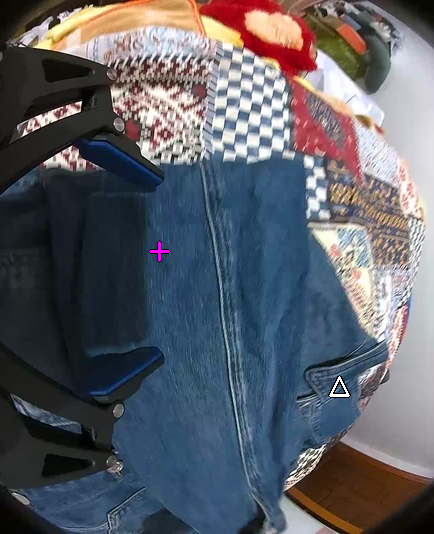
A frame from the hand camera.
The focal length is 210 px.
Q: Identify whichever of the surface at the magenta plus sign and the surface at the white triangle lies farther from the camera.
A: surface at the white triangle
